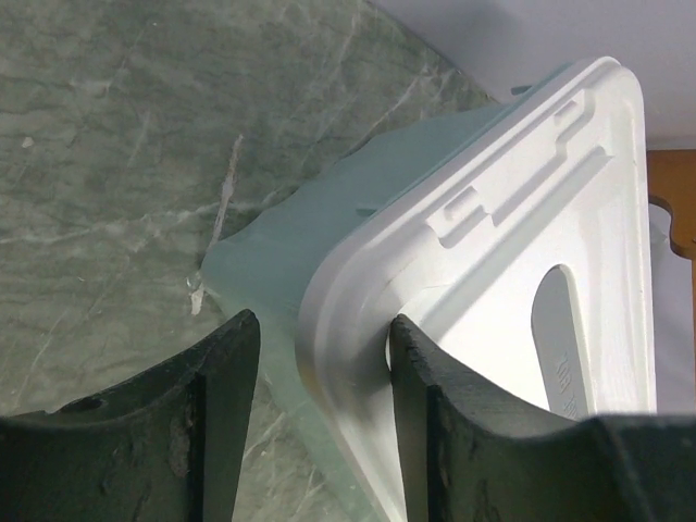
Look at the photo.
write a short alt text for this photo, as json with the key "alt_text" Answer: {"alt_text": "a dark gripper reaching toward a tilted plastic container on a green marbled surface"}
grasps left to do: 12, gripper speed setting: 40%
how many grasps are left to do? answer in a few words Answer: 12 grasps
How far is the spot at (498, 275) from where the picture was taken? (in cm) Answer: Approximately 16.9 cm
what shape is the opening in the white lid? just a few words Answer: a rounded oval
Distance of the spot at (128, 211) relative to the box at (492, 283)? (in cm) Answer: Approximately 17.5 cm
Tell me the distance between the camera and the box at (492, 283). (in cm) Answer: Approximately 16.7 cm
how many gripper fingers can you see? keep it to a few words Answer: two fingers
